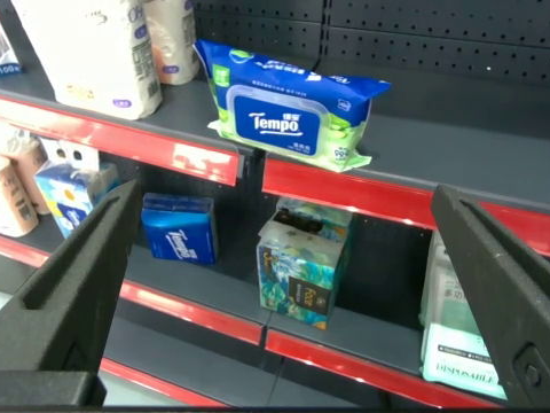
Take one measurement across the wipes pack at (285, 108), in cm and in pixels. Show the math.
Actual size ≈ 15.8 cm
Endpoints: (212, 92), (365, 127)
Size in pixels = sqrt((365 - 212)^2 + (127 - 92)^2) = 157 px
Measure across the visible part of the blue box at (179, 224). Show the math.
Actual size ≈ 12.4 cm
Endpoints: (177, 260), (182, 197)
Size in pixels = sqrt((182 - 177)^2 + (260 - 197)^2) = 63 px
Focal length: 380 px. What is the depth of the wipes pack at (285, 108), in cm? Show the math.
Depth = focal length * actual size / size in pixels = 380 * 15.8 / 157 = 38.2 cm
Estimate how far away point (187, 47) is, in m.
0.50
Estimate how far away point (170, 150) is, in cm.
43.3
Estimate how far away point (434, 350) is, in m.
0.59
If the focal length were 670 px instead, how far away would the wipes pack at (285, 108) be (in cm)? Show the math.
Depth = focal length * actual size / size in pixels = 670 * 15.8 / 157 = 67.4 cm
